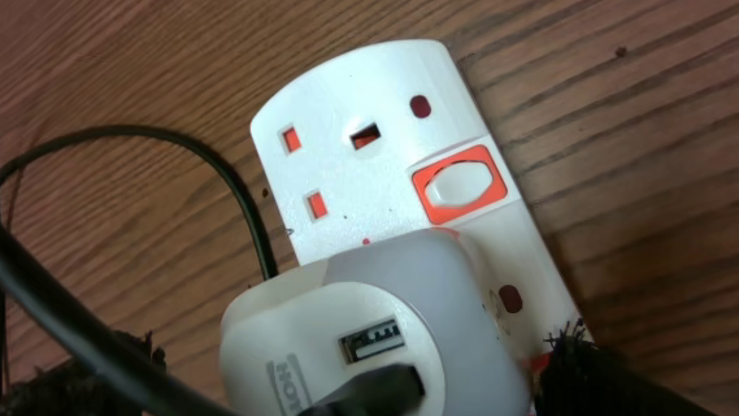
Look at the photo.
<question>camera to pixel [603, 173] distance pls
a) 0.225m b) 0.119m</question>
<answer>b) 0.119m</answer>
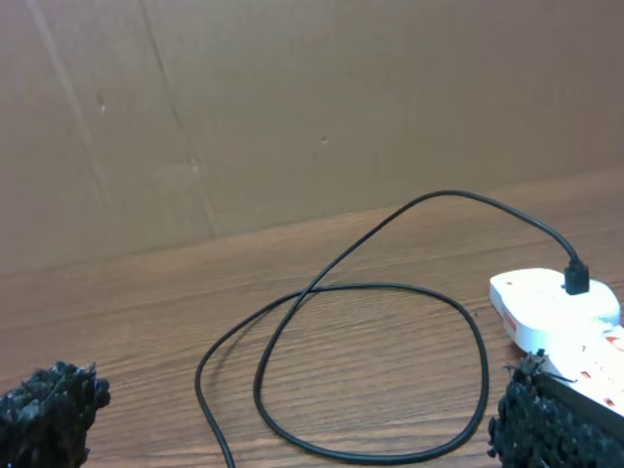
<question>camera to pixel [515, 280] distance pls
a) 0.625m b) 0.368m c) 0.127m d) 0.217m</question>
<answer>b) 0.368m</answer>
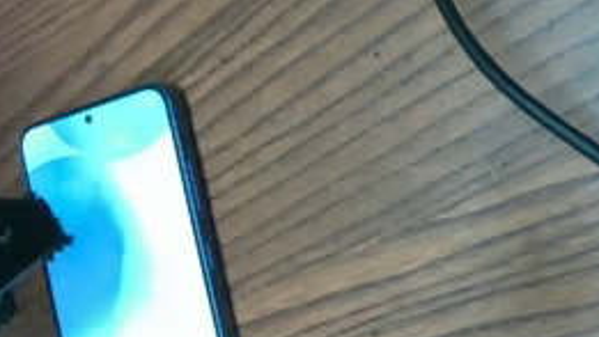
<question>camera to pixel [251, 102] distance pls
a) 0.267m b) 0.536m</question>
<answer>a) 0.267m</answer>
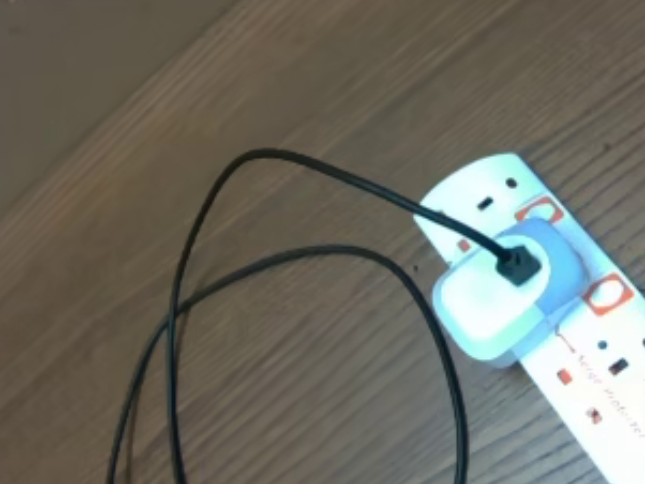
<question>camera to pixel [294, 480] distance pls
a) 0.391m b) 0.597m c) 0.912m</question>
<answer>a) 0.391m</answer>
